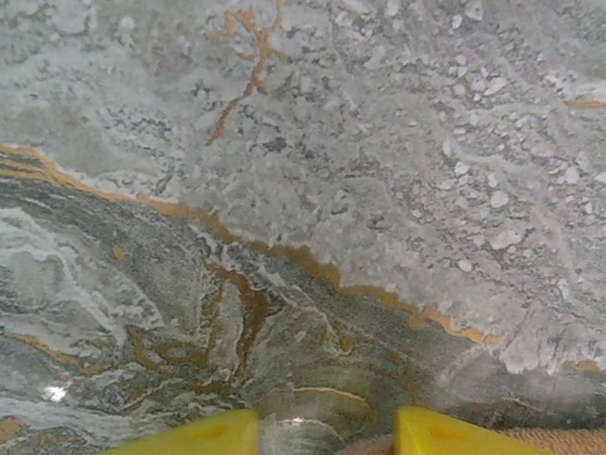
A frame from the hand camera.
* **viewer distance to the surface at [256, 117]:** 0.079 meters
* **lens-to-surface at [92, 383] distance:** 0.086 meters
* **the surface at [74, 42] depth from viewpoint:** 0.074 meters
